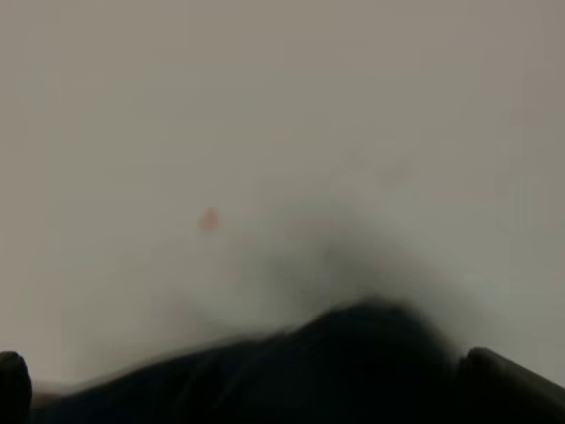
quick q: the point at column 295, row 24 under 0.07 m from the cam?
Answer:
Nope
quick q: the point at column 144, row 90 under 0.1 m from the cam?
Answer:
Nope
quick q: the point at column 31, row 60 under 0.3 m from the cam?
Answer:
Yep
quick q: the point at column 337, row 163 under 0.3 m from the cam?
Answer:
Yep
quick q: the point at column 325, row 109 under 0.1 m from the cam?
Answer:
Nope
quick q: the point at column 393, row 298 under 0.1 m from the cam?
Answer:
Nope
